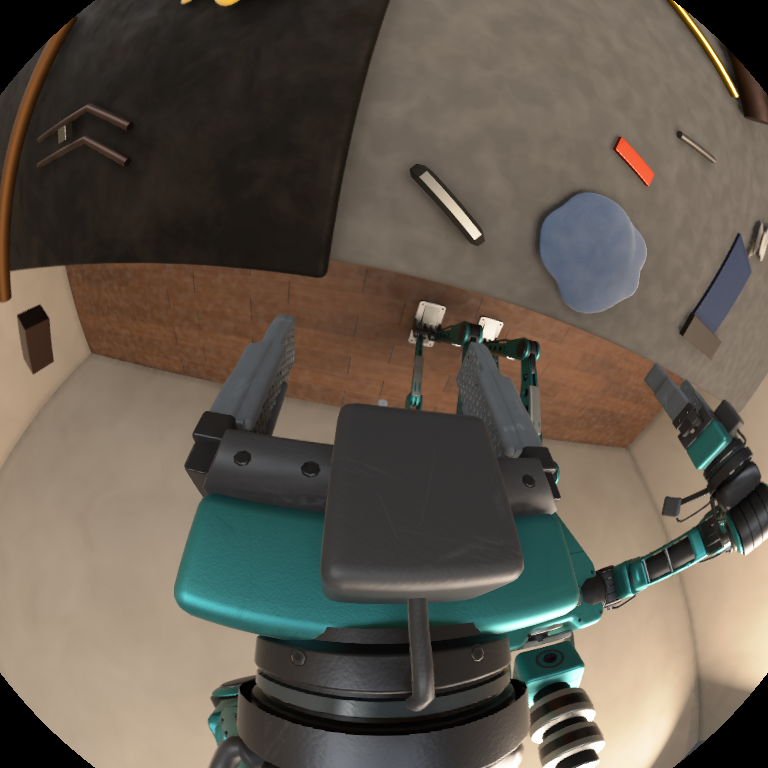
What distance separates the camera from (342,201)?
12.93 inches

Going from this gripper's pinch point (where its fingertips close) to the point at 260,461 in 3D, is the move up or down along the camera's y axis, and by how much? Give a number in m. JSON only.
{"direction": "down", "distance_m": 0.038}

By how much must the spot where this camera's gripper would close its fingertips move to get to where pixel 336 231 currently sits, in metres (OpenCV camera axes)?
(-0.064, -0.190, 0.199)

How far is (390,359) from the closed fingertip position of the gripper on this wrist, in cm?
121.8

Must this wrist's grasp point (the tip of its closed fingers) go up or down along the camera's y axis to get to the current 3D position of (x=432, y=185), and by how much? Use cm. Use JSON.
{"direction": "up", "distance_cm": 21.8}

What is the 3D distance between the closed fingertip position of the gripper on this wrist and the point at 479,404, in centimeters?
6.0

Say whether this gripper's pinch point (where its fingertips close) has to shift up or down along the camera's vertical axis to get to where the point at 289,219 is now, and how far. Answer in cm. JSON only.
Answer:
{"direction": "up", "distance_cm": 19.3}

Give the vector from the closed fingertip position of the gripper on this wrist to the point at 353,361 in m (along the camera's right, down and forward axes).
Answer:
(-0.145, -0.089, 1.228)

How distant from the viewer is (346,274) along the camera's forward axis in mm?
1105

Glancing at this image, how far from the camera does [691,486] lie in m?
1.103

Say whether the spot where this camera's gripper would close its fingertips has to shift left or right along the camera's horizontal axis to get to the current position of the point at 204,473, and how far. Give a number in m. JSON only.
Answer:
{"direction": "left", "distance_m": 0.050}

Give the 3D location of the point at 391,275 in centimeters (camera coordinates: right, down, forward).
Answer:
(3.0, -43.4, 110.4)

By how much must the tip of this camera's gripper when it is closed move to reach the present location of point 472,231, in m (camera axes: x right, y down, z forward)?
(0.113, -0.172, 0.160)

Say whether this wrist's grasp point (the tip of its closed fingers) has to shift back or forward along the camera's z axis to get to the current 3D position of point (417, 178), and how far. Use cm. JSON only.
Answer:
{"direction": "forward", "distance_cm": 13.1}

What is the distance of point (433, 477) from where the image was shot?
0.150 feet

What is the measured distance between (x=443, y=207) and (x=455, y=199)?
19 millimetres

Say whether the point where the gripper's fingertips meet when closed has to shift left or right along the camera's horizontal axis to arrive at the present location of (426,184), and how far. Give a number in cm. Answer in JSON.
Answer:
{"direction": "right", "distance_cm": 5.2}

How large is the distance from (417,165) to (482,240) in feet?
0.426

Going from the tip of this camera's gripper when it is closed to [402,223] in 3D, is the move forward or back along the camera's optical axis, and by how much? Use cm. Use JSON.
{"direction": "forward", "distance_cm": 19.0}

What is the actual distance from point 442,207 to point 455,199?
2.0 cm
